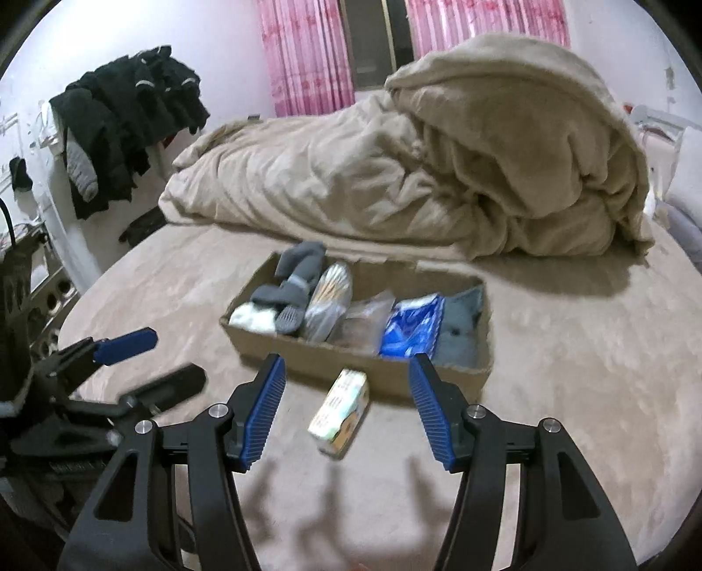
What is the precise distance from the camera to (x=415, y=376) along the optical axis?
4.34 inches

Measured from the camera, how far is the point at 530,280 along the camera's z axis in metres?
0.345

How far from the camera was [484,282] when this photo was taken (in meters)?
0.257

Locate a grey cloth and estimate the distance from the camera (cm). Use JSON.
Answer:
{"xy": [461, 334], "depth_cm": 24.0}

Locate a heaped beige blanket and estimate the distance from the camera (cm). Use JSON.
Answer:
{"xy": [439, 176], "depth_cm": 39.2}

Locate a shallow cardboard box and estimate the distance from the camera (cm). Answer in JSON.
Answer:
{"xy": [351, 365], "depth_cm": 21.7}

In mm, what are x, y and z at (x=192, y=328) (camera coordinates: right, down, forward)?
(-222, 57, 339)

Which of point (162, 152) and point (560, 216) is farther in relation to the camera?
point (162, 152)

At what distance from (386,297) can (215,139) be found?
806 mm

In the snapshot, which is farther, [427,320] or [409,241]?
[409,241]

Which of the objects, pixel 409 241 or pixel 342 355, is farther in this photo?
pixel 409 241

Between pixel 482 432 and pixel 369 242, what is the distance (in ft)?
1.308

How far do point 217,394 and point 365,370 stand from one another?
16.8 cm

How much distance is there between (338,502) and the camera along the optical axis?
0.169 metres

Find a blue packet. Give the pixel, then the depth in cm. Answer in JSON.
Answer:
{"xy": [413, 330], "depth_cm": 24.8}

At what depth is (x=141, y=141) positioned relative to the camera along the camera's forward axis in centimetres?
100.2

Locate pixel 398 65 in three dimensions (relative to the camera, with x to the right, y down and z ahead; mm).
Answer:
(509, -2226, 1985)

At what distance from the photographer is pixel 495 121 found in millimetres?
235

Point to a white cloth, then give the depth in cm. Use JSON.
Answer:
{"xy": [255, 319], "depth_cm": 25.0}

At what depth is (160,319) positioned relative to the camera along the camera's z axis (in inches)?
14.27

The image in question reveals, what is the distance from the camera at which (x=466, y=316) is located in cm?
25.7

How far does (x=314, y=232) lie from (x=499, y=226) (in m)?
0.315

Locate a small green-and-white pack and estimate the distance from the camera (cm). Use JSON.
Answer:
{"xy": [340, 411], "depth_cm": 19.3}
